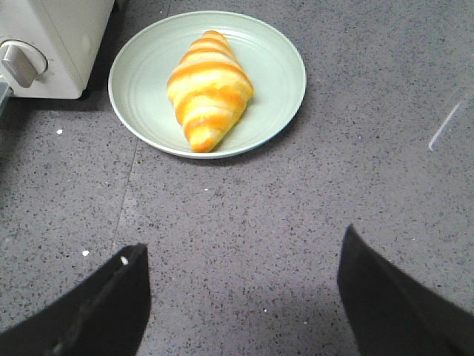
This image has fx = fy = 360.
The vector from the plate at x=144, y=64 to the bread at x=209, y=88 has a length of 10.7 cm.
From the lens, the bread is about 33.0 cm away.
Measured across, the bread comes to 7.4 cm.
